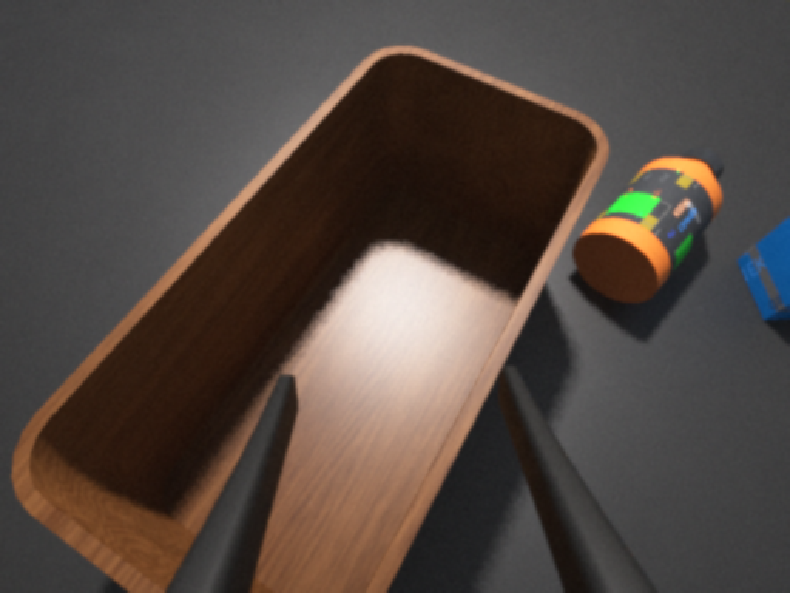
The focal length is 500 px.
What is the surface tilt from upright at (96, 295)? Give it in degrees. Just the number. 90
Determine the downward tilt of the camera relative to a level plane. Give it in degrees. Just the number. 63
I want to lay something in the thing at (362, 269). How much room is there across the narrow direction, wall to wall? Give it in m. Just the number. 0.129
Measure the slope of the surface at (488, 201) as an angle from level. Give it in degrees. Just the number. 90
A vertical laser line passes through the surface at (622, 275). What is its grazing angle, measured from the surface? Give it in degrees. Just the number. 0
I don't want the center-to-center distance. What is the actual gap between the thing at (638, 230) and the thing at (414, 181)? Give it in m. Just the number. 0.017
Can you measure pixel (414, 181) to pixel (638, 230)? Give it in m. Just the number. 0.155
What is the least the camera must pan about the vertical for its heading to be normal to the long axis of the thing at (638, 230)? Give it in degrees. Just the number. 47
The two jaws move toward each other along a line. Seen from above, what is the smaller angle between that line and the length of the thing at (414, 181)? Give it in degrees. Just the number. 58
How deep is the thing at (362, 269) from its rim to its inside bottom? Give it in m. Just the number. 0.120
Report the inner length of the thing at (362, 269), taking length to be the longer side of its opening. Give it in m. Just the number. 0.266
